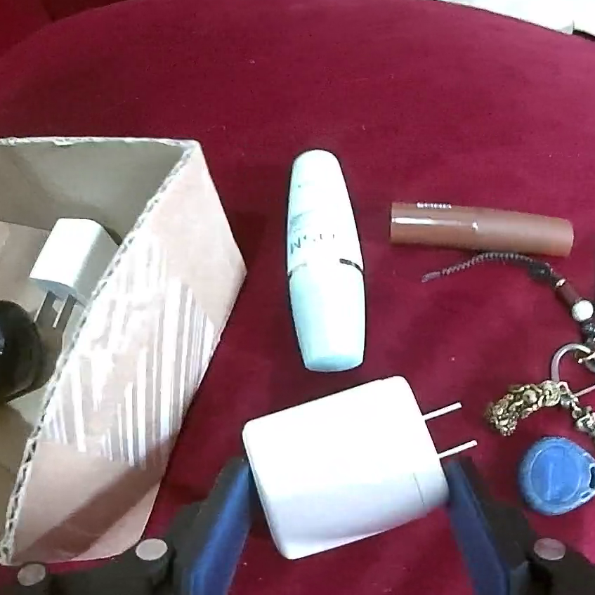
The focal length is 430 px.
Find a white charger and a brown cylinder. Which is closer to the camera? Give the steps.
White charger: pixel (345, 466), depth ≈ 11.1 cm
Brown cylinder: pixel (416, 222), depth ≈ 15.5 cm
Comparison: 11.1 < 15.5
Answer: white charger
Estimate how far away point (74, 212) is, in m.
0.154
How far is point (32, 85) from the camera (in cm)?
24.4
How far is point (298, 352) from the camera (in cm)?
15.3
